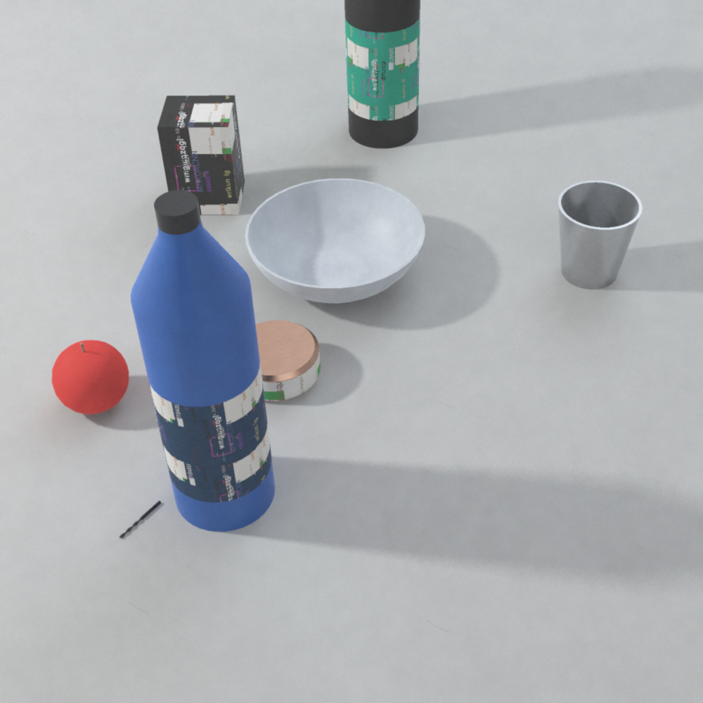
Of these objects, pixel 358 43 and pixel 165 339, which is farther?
pixel 358 43

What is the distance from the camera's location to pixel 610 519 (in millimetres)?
918

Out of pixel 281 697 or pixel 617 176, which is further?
pixel 617 176

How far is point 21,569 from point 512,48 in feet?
3.268

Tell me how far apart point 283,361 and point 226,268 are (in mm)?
261

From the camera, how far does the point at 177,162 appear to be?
3.933 feet

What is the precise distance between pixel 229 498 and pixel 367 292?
28.5 centimetres

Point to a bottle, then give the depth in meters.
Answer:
[204, 370], 0.788 meters

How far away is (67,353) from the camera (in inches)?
39.15

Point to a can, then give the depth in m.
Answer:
[287,359], 1.021 m

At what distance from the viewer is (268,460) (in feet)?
2.977

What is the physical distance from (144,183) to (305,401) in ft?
1.377

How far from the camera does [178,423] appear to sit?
832mm

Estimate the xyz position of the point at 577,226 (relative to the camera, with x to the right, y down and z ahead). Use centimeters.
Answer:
(22.5, -12.4, 107.5)

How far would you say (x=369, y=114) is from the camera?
130.9cm

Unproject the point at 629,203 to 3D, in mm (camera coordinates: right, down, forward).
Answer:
(286, -152, 1112)

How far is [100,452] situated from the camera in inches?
38.95

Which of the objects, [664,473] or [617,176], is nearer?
[664,473]

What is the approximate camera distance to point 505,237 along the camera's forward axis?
1202 millimetres
